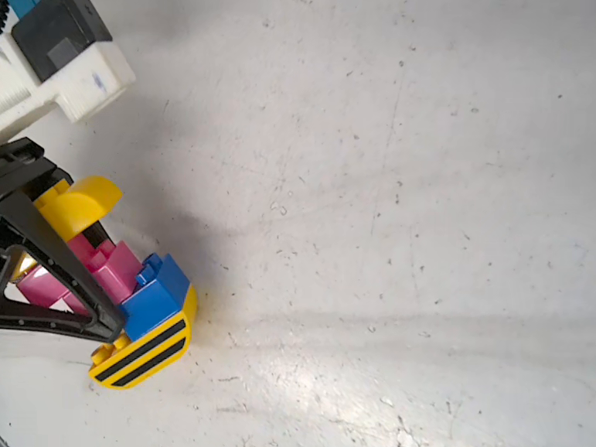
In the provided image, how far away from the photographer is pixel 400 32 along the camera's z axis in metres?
0.22

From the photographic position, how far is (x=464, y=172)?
209mm

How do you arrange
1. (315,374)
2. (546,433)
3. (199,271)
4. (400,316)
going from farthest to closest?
1. (199,271)
2. (315,374)
3. (400,316)
4. (546,433)

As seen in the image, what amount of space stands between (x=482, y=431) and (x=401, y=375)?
0.03m

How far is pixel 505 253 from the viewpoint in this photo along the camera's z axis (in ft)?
0.67

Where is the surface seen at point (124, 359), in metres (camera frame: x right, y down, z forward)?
(-0.091, 0.067, 0.257)

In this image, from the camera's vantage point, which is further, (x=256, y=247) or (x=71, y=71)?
(x=256, y=247)

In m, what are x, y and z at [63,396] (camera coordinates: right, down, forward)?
(-0.174, 0.121, 0.353)

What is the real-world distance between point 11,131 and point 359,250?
162 mm

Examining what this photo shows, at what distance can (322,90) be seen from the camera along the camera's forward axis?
0.23 meters

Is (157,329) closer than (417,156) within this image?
No

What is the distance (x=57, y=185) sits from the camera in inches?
9.87

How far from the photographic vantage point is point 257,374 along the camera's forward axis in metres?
0.26

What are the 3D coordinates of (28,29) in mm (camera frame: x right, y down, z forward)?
(-114, -78, 205)

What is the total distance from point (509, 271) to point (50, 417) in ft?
1.08

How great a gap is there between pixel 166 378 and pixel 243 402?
5.7 cm

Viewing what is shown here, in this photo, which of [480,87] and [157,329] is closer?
[480,87]

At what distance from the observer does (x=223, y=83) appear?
0.861ft

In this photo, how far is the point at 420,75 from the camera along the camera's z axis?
0.21 meters

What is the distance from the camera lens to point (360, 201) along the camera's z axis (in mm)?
229

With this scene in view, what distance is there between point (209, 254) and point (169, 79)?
0.302 feet

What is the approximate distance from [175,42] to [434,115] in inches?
5.55

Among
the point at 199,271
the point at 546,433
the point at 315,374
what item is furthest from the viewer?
the point at 199,271
